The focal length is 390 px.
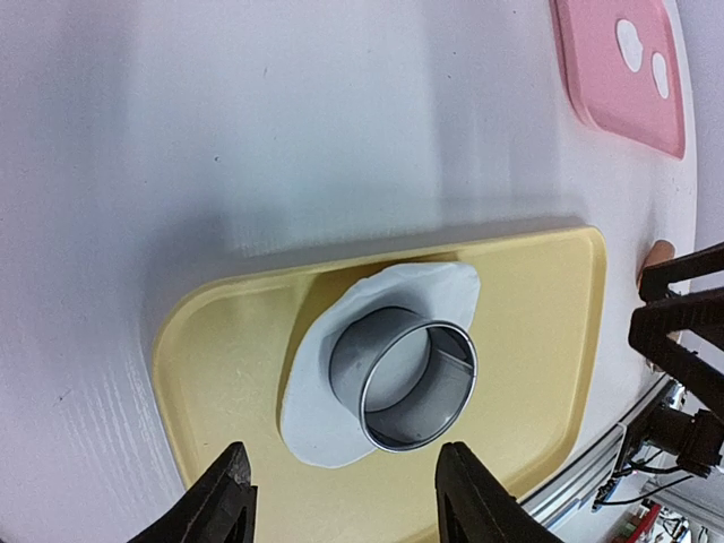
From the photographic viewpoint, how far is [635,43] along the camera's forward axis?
0.907 feet

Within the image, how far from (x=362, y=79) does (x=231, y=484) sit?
0.159 metres

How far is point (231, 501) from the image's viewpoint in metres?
0.076

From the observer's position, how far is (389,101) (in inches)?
6.52

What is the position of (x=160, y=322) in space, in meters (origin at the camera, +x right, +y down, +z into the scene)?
(-0.074, 0.022, 0.135)

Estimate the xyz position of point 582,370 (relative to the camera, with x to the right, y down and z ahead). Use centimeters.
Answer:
(19.7, 9.1, 28.3)

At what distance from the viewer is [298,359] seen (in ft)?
0.512

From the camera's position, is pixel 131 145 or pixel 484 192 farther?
pixel 484 192

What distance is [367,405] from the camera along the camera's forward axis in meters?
0.180

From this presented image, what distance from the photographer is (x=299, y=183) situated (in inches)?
6.01

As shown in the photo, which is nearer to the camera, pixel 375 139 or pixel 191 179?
pixel 191 179

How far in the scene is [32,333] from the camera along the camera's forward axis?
0.110 metres

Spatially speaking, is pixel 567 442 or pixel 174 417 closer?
pixel 174 417

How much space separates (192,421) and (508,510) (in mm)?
129

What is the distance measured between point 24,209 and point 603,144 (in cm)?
36.9

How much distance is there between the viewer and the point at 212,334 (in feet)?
0.469

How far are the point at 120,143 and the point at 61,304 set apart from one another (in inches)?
2.52

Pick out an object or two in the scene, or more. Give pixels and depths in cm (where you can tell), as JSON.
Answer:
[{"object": "dough", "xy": [422, 300], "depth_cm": 17.6}, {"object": "ring cutter", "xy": [371, 363]}]
